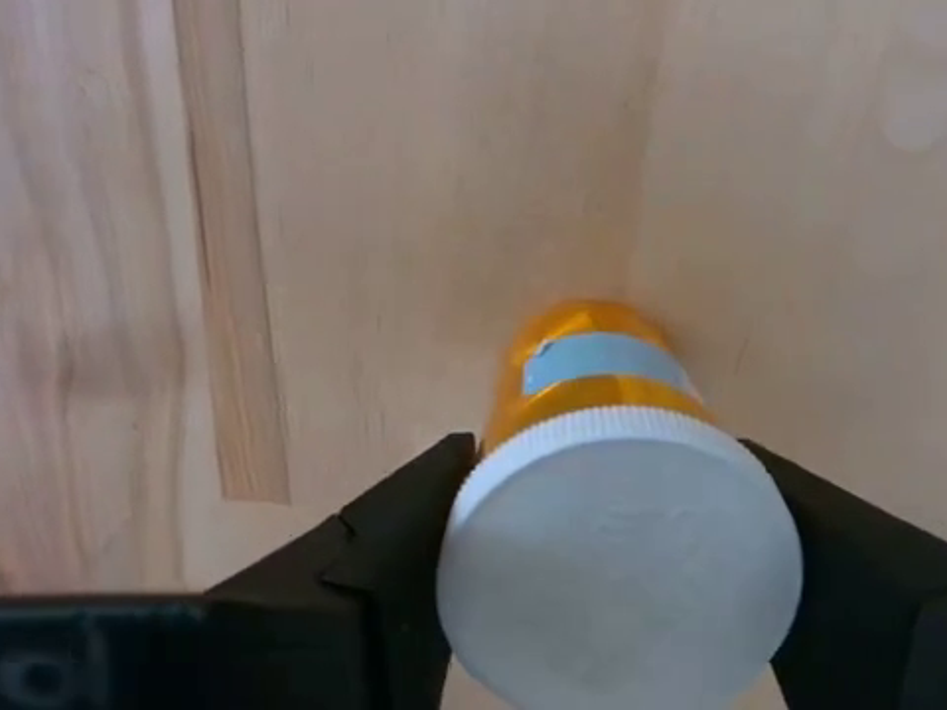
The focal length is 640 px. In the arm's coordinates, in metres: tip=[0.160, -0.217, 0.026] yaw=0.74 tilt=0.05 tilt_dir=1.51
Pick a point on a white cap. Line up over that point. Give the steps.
White cap: at (620, 561)
Spot straight below the gripper: (607, 472)
Gap right in the picture: about -0.003 m
Gap up in the picture: about 0.007 m, ignoring height (the point only appears below the landing spot because of the viewpoint)
Picture right, in the arm's axes = (cos(yaw), sin(yaw)) = (cos(0.74), sin(0.74)) = (0.738, 0.674)
Picture up, in the arm's axes = (-sin(yaw), cos(yaw)) = (-0.674, 0.738)
Move = gap right * picture right + gap up * picture up = -0.003 * (0.738, 0.674) + 0.007 * (-0.674, 0.738) = (-0.007, 0.003) m
New position = tip + move = (0.160, -0.217) + (-0.007, 0.003) = (0.153, -0.214) m
Distance to move = sqrt((-0.007)^2 + 0.003^2) = 0.008 m
Lined up already (within 0.02 m)? 0.008 < 0.02, so yes
